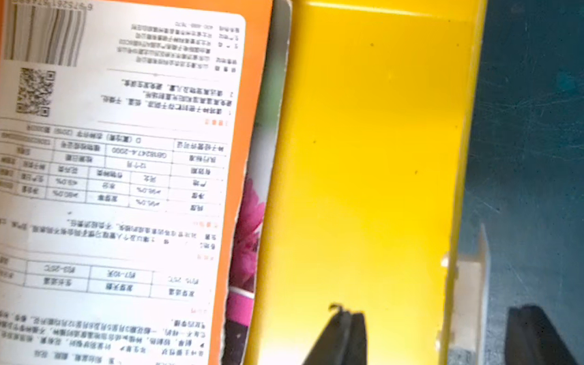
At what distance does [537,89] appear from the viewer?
0.273 metres

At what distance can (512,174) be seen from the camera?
0.286 metres

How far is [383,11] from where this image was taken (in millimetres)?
164

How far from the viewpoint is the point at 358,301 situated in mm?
183

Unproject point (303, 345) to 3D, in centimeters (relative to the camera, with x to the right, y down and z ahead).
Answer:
(0.7, 5.5, 19.1)

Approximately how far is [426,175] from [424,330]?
0.053m

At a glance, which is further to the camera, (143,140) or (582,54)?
(582,54)

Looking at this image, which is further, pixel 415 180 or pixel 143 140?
pixel 143 140

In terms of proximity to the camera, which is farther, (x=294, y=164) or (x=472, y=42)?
(x=294, y=164)

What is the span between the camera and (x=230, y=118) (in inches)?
7.12

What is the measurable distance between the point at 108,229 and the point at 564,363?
0.165m

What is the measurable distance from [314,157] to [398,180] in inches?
1.29

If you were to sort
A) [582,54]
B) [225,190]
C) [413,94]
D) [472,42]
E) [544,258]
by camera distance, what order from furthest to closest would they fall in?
1. [544,258]
2. [582,54]
3. [225,190]
4. [413,94]
5. [472,42]

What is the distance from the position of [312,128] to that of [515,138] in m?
0.173

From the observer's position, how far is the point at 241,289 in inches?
7.61

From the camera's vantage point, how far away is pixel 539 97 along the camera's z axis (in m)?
0.273

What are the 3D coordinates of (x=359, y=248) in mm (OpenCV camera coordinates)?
(26, 23, 180)

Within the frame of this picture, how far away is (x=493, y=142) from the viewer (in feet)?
0.949

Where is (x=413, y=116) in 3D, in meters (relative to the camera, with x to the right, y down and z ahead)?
(0.045, -0.022, 0.166)

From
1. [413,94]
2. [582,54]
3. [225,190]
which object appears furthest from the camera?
[582,54]

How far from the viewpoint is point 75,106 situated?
0.635ft

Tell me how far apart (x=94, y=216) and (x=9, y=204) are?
3.1 cm

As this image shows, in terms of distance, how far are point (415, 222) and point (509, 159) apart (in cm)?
15.3
